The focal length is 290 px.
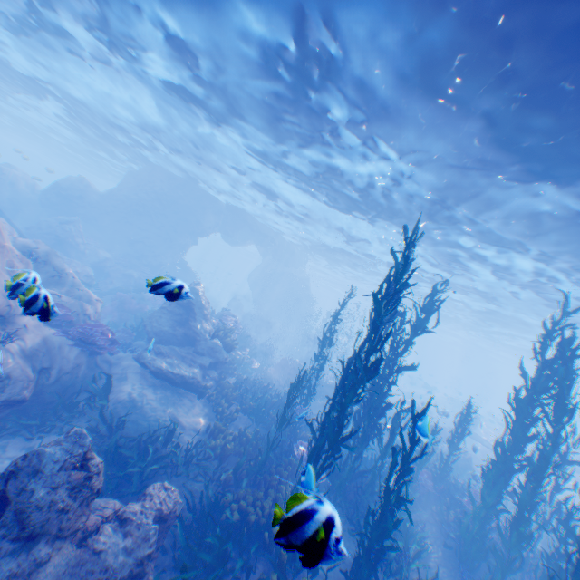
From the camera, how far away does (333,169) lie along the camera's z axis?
14.6m

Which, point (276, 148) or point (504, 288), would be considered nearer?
point (276, 148)

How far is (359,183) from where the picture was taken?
14.8m

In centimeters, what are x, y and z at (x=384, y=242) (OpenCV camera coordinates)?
(711, -357, 2178)

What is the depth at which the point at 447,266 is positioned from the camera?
69.3ft

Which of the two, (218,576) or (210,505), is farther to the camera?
(210,505)

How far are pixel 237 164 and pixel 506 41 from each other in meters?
15.7

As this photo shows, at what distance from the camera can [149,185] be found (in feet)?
90.1

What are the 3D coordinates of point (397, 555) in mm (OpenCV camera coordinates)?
(2832, 7015, 7648)

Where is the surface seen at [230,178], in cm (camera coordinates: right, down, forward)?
(-463, -873, 2261)

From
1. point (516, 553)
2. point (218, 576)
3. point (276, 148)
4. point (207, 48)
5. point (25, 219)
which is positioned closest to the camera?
point (218, 576)

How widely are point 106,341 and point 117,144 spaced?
971 inches

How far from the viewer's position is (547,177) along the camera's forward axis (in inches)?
363

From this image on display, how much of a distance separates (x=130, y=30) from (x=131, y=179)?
18366mm

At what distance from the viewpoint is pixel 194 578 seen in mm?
6133

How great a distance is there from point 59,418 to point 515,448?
13.1 m

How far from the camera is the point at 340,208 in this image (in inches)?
754

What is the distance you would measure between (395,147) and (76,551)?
13.6 meters

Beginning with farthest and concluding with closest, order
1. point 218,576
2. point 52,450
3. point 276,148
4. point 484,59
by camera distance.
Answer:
point 276,148 → point 484,59 → point 218,576 → point 52,450

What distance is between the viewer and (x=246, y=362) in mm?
20188

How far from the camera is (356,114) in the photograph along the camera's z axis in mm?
10164

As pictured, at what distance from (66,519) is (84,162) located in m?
55.4

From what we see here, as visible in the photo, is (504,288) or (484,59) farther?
(504,288)
